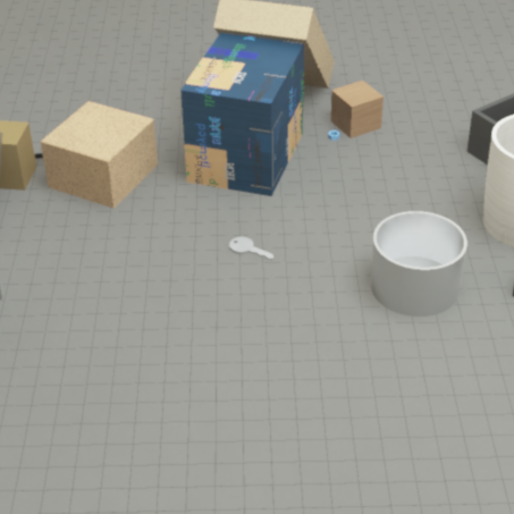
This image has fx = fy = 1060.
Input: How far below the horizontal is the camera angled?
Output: 40°
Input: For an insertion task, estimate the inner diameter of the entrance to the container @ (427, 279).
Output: 7 centimetres
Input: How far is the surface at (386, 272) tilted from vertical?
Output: 0°
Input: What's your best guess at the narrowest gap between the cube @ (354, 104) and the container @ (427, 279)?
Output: 19 centimetres
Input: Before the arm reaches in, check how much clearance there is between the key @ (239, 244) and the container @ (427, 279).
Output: 8 centimetres
